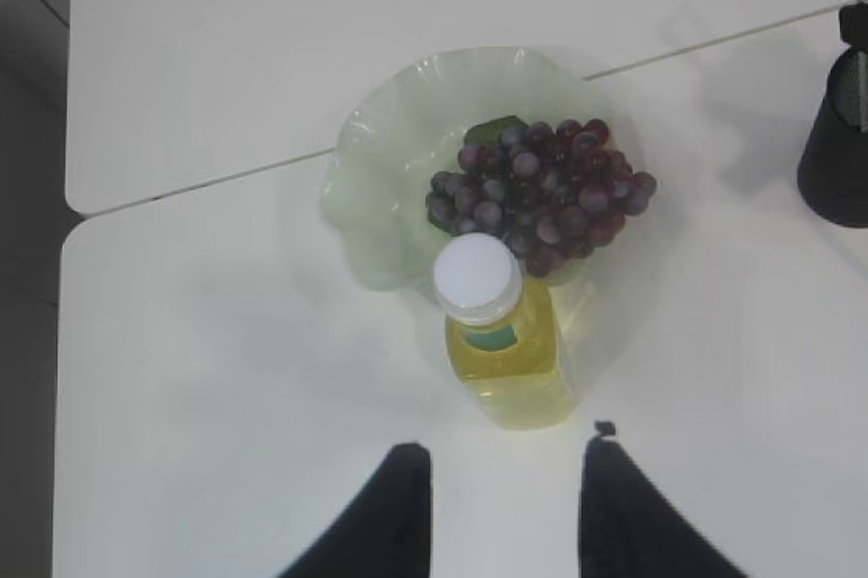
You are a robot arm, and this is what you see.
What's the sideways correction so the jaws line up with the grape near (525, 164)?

Right by 18 millimetres

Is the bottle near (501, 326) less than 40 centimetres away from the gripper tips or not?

Yes

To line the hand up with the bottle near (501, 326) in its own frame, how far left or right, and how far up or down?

Right by 1 millimetre / down by 72 millimetres

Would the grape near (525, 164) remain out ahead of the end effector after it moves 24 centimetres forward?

Yes

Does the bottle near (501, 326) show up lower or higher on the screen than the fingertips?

Higher

